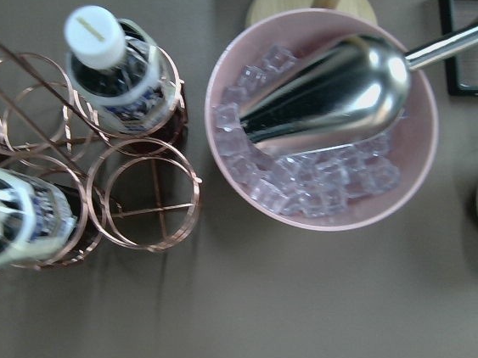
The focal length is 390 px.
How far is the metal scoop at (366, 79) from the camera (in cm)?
33.7
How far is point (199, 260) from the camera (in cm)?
41.1
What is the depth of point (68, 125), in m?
0.43
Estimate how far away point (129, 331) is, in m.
0.40
